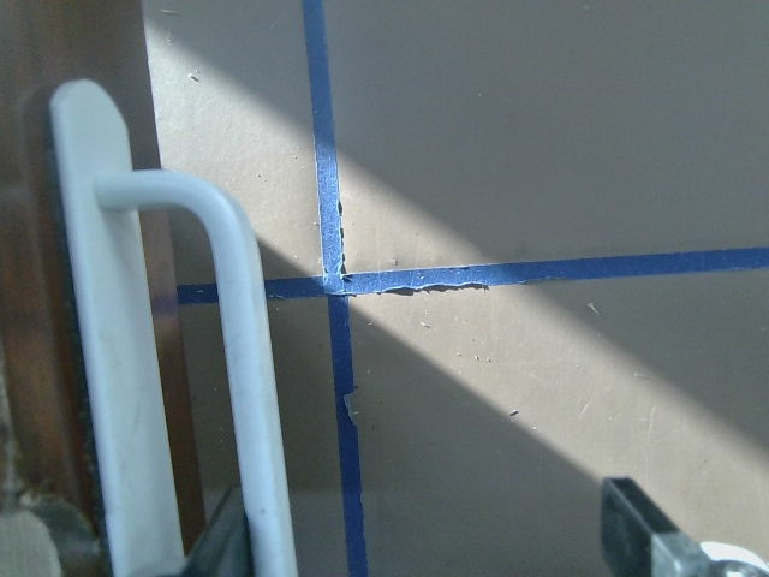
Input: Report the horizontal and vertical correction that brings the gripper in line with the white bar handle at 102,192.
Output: About 74 mm left and 83 mm up.
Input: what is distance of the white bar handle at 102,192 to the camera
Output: 123 mm or so.
